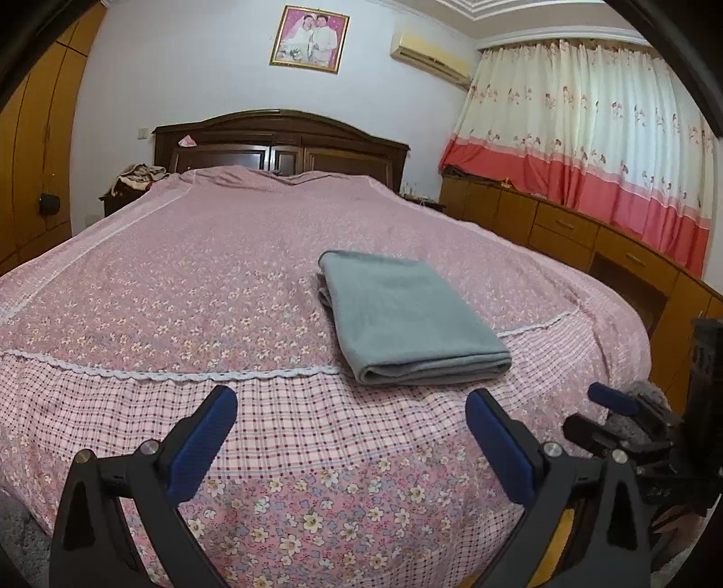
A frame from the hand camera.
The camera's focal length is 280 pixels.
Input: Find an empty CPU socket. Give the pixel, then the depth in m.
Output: no empty CPU socket visible
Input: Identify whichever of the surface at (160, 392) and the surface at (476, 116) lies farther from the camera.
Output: the surface at (476, 116)
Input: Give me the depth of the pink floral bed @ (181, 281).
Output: 0.34 metres
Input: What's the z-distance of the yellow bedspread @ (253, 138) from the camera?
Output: not in this picture
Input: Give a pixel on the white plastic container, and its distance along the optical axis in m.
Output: not in the image
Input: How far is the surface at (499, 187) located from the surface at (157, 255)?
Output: 2.27 metres
